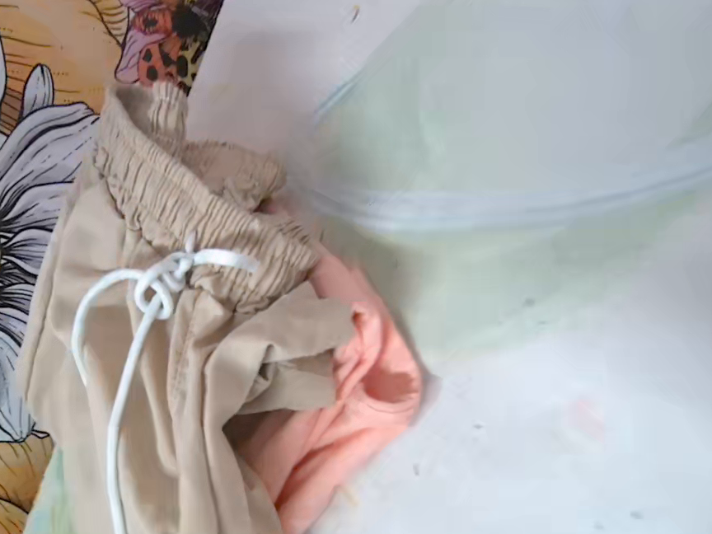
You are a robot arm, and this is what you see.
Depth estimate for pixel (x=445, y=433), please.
24.3 centimeters

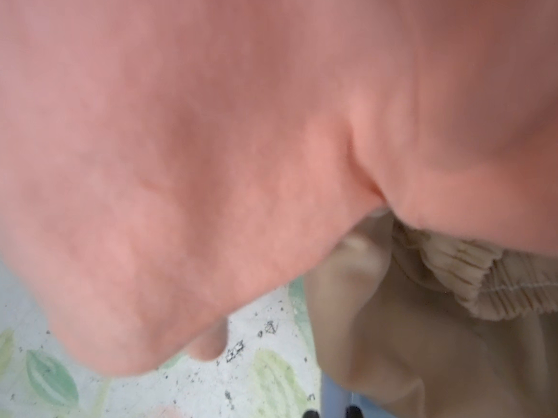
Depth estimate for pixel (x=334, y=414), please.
8.1 centimeters

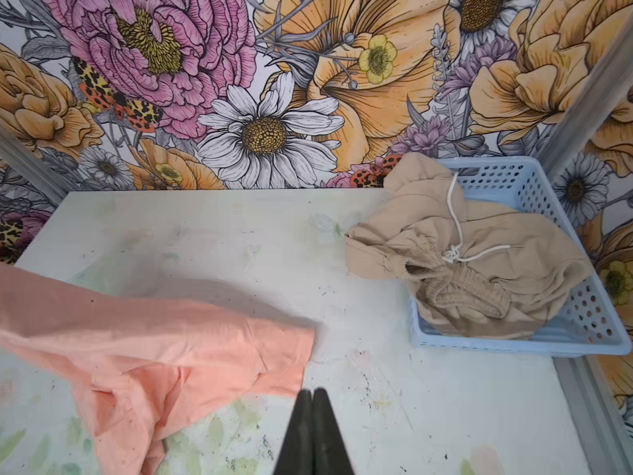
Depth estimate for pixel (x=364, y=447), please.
35.9 centimeters

